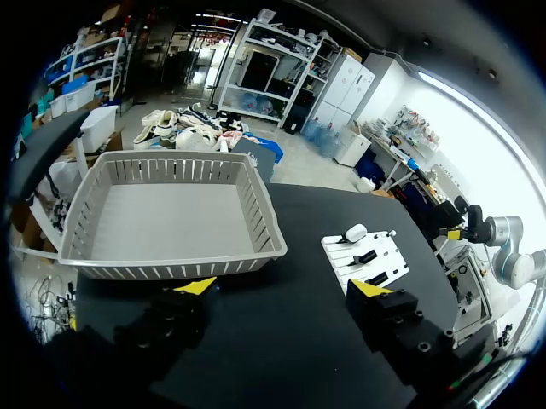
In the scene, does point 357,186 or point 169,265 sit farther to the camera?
point 357,186

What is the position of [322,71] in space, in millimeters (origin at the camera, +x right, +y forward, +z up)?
(657, 2434, 2593)

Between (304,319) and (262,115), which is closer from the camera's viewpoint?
(304,319)

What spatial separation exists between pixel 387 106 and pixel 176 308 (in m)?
4.36

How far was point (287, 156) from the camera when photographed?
232.8 cm

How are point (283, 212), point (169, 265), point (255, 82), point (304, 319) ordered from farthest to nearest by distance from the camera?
point (255, 82)
point (283, 212)
point (304, 319)
point (169, 265)

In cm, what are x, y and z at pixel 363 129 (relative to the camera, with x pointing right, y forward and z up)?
(150.5, 299.6, 165.1)

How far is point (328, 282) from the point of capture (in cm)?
32.6

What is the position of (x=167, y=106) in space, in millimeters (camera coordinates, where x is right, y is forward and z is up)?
(-2002, 2154, 1832)

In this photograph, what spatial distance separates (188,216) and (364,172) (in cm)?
307.0

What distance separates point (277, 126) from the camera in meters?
3.04

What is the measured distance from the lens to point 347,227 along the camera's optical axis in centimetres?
47.4

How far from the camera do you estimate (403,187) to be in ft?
8.04

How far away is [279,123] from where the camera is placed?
297.0cm

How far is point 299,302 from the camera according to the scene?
0.28 meters

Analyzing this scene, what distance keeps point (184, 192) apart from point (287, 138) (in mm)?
2794

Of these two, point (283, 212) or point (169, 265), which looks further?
point (283, 212)

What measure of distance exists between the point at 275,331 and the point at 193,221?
235 mm

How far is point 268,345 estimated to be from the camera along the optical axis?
0.685 ft

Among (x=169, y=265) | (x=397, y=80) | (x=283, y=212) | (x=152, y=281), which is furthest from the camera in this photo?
(x=397, y=80)

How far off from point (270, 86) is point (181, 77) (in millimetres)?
2096

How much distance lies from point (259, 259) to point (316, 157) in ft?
8.93

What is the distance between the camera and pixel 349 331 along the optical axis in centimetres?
26.5
